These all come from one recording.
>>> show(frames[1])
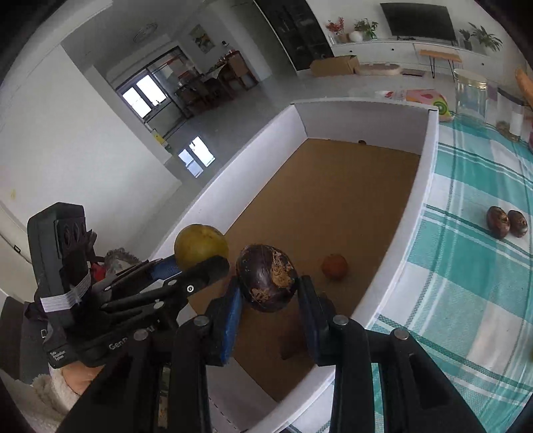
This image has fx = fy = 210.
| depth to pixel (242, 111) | 2.6m |
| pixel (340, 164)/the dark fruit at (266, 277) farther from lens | pixel (340, 164) |
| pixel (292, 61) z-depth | 2.4m |
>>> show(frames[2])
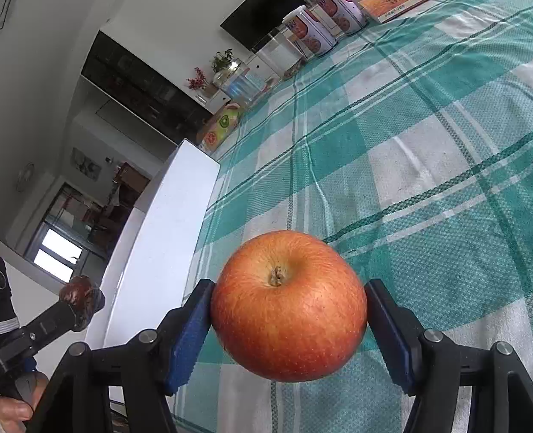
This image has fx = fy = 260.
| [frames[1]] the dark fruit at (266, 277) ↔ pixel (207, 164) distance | 2.2m |
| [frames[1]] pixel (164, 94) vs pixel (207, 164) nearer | pixel (207, 164) |
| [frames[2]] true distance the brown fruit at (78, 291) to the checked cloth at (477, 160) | 0.3m |
